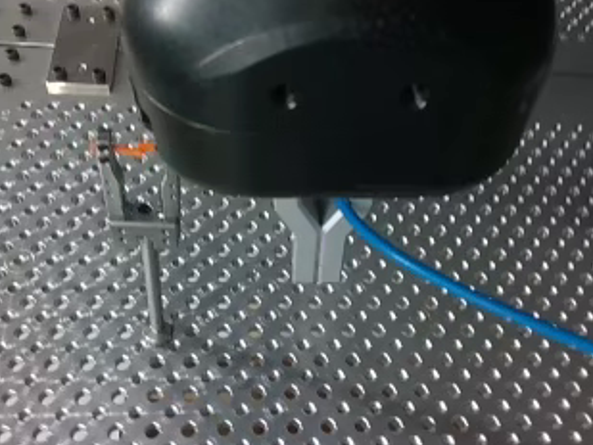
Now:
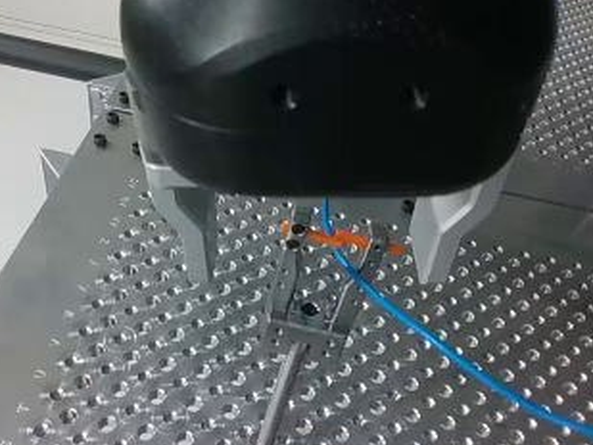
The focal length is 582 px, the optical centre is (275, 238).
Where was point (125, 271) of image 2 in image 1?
[13, 200]
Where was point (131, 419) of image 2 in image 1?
[40, 324]
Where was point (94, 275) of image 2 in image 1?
out of view
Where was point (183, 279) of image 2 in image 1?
[68, 198]
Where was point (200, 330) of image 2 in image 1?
[90, 240]
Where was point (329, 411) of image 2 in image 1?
[211, 287]
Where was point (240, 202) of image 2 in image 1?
[113, 117]
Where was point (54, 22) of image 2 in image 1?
out of view
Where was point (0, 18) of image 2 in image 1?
out of view
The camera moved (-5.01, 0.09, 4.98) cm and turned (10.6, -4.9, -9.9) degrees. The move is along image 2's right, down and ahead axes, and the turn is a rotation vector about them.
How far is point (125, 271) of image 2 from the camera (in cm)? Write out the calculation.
Match in image 1: (13, 200)
Lens distortion: small
With the camera's turn undone = (13, 200) rotated by (-10.6, 4.9, 9.9) degrees = (72, 268)
Shift in x = 72 - 125 = -53 px
Pixels from centre = 72 - 275 = -203 px
Depth = (focal length * move right - pixels from centre * move ahead) / shift = (582 * (-5.01) - (-203) * 4.98) / (-53) = (-2915.82 - (-1010.94)) / (-53) = -1904.88 / (-53) = 35.9 cm
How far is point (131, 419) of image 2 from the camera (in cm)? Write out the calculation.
Match in image 1: (40, 324)
Lens distortion: small
With the camera's turn undone = (40, 324) rotated by (-10.6, 4.9, 9.9) degrees = (68, 395)
Shift in x = 68 - 131 = -63 px
Pixels from centre = 68 - 275 = -207 px
Depth = (focal length * move right - pixels from centre * move ahead) / shift = (582 * (-5.01) - (-207) * 4.98) / (-63) = (-2915.82 - (-1030.86)) / (-63) = -1884.96 / (-63) = 29.9 cm
